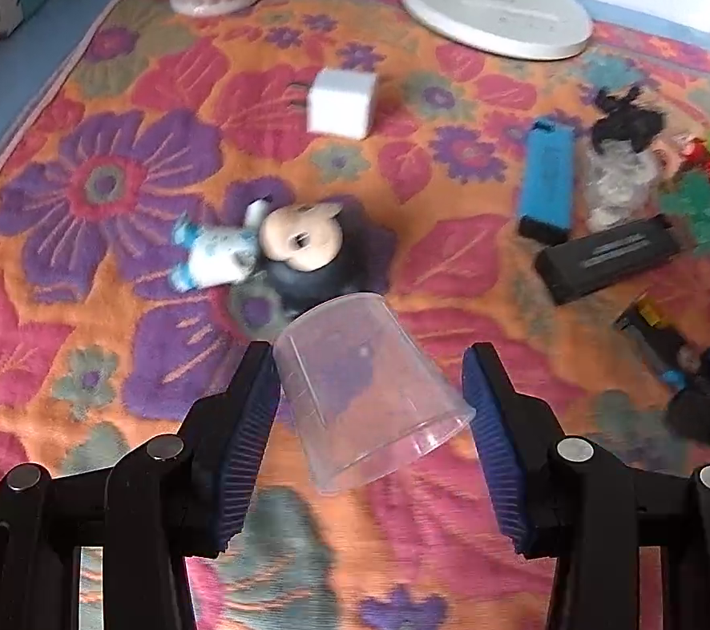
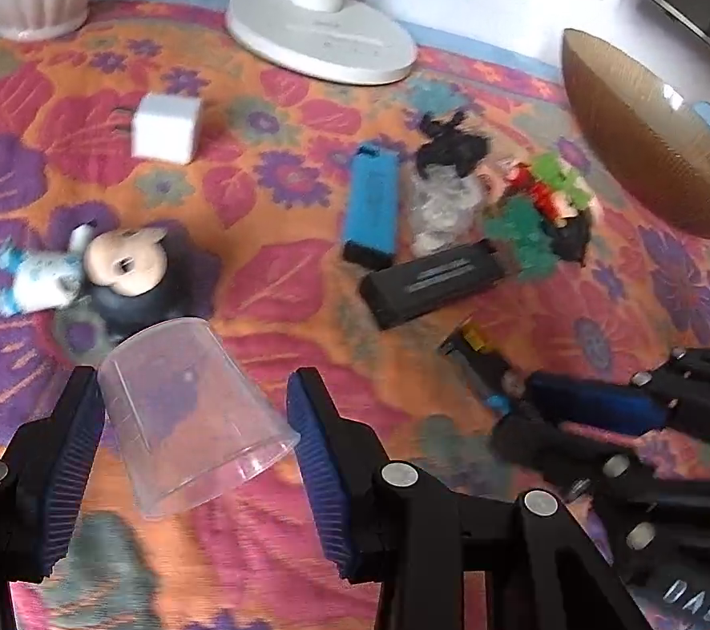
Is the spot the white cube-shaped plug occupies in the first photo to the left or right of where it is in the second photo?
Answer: Right
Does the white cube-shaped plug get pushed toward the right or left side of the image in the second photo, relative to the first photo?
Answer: Left
